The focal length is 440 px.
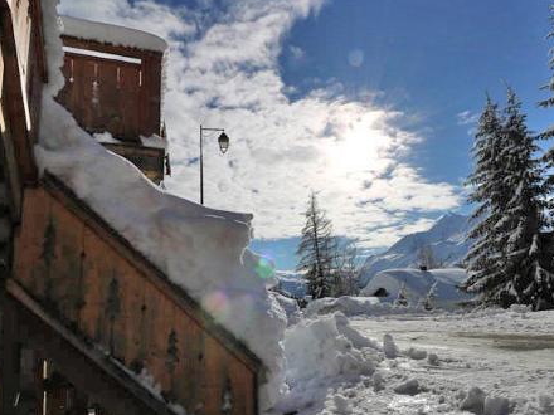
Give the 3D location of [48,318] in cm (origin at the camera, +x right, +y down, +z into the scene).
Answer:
(-202, 100, 417)

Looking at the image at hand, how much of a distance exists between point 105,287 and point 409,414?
2901 millimetres

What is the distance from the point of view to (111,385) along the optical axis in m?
4.24

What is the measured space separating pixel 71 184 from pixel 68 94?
9.87ft

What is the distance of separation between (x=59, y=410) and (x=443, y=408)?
13.6 feet

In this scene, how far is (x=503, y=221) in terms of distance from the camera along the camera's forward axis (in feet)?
61.6

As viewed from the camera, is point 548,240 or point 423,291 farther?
point 423,291

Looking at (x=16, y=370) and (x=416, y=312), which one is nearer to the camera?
(x=16, y=370)

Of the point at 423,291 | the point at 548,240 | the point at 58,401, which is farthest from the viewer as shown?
the point at 423,291

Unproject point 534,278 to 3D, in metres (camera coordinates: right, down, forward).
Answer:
(10.18, 2.82, 16.43)

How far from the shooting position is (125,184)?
4.44m

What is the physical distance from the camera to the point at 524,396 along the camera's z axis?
3.09 metres

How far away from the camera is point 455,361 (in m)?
5.01

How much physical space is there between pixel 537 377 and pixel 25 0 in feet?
17.6

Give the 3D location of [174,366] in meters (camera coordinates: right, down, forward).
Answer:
(-0.94, 1.48, 4.18)

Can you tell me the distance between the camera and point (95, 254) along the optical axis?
4278mm

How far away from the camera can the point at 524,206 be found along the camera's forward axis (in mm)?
18245

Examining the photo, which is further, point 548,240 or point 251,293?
point 548,240

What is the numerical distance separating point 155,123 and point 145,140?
31 cm

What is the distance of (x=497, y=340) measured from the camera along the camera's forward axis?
23.5ft

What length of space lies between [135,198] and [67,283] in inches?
38.4

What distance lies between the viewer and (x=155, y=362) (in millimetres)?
4178

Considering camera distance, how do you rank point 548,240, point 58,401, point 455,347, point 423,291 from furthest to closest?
1. point 423,291
2. point 548,240
3. point 455,347
4. point 58,401
